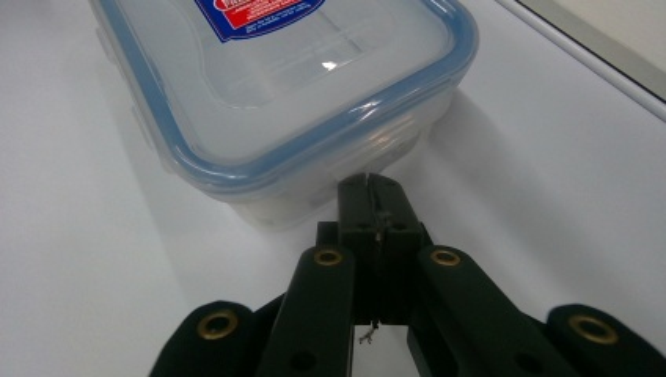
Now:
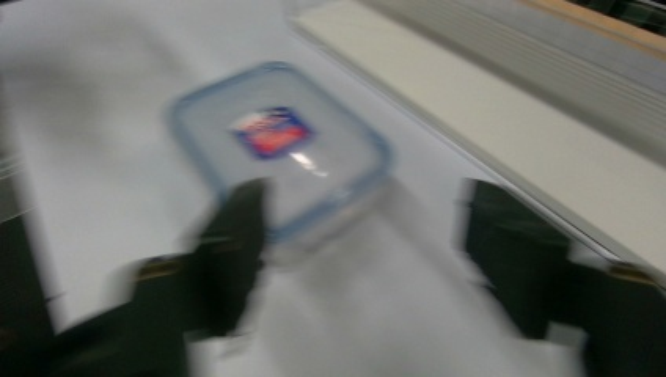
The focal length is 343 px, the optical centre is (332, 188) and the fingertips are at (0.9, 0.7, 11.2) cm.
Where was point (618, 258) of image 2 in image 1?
out of view
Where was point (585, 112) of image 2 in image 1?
out of view
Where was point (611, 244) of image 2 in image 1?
out of view
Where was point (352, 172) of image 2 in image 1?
[397, 63]
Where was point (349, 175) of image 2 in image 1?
[390, 69]
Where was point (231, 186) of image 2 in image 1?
[173, 85]
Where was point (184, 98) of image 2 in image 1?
out of view
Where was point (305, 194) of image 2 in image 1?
[309, 101]
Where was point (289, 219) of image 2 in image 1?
[272, 147]
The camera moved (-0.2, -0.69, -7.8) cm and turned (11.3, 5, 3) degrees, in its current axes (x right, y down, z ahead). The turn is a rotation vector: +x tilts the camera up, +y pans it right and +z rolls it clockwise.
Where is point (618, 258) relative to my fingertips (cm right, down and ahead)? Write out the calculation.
In image 1: out of view, so can't triangulate
Depth ≈ 19.0 cm
Right of the camera ≈ 16.0 cm
Down from the camera ≈ 3.9 cm
Offset = (right, down, depth) - fingertips = (16.0, 3.9, 19.0) - (0.9, 0.7, 11.2) = (15.1, 3.2, 7.8) cm
Would the fingertips close on that exact spot? no
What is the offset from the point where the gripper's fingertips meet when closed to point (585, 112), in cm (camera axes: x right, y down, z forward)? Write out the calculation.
In image 1: out of view, so can't triangulate
Depth ≈ 25.3 cm
Right of the camera ≈ 18.9 cm
Down from the camera ≈ -5.7 cm
Offset = (right, down, depth) - fingertips = (18.9, -5.7, 25.3) - (0.9, 0.7, 11.2) = (18.0, -6.4, 14.1) cm
Would the fingertips close on that exact spot? no
